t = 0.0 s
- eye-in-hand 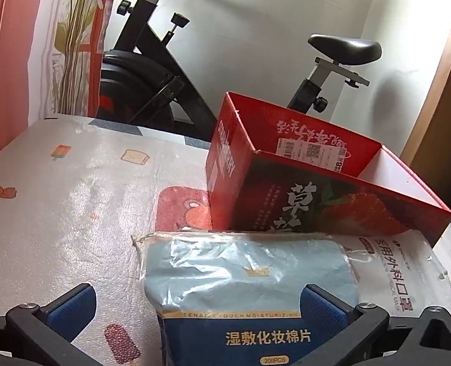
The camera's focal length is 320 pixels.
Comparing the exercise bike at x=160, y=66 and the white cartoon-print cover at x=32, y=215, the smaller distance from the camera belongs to the white cartoon-print cover.
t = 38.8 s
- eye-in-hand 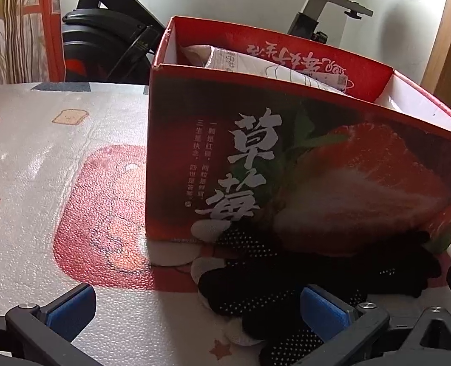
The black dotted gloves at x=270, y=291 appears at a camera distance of 7.5 inches.
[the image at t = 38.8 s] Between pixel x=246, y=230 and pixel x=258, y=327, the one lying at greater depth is pixel x=246, y=230.
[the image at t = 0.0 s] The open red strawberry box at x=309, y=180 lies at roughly 11.8 inches from the camera.
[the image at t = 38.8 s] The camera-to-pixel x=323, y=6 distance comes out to 30.2 inches.
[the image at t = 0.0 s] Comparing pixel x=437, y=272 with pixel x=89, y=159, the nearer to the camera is pixel x=437, y=272.
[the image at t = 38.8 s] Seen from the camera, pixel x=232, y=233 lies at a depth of 8.7 inches.
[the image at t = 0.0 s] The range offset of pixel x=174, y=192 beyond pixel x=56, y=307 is 12.9 inches.
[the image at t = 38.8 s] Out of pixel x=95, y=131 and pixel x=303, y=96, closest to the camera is pixel x=303, y=96.
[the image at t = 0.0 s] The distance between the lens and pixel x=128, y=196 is 15.2 inches.
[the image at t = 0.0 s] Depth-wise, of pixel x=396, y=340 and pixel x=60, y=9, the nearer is pixel x=396, y=340.
